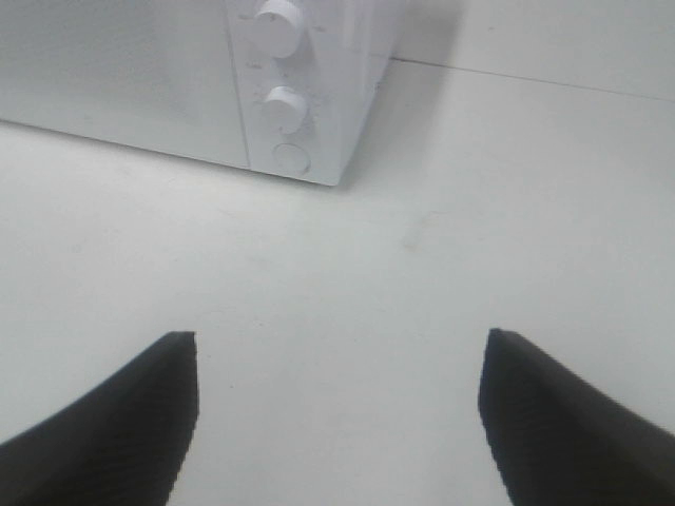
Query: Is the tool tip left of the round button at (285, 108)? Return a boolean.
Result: False
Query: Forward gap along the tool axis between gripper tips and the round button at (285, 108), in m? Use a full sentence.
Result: Moving straight along its axis, the tool tip reaches the level of the round button at (285, 108) after 0.332 m.
